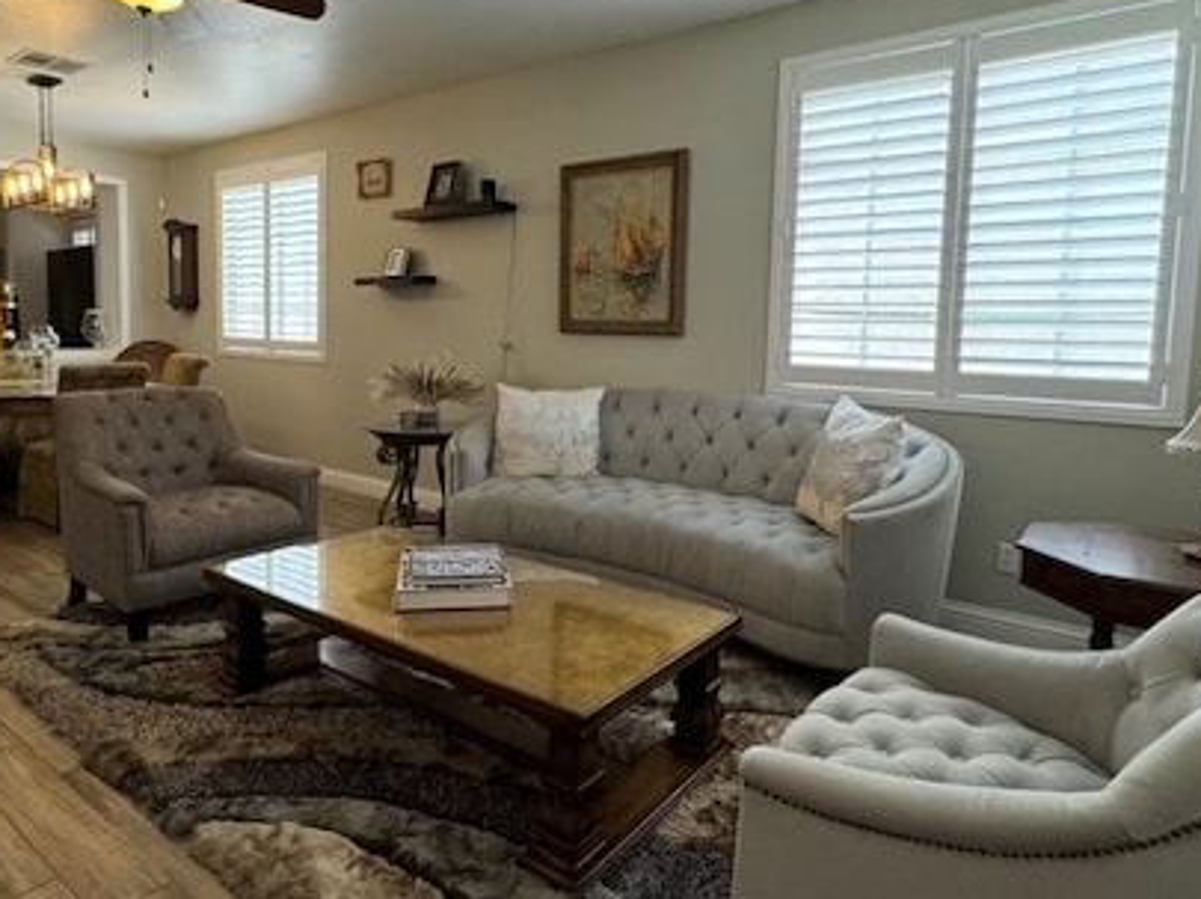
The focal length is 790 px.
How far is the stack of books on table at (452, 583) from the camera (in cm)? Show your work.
Endpoints: (395, 579), (511, 575)
Real size: about 31.7 cm
Apparent size = sqrt((511 - 395)^2 + (579 - 575)^2) = 116 px
Depth = focal length * real size / apparent size = 790 * 31.7 / 116 = 215.9 cm
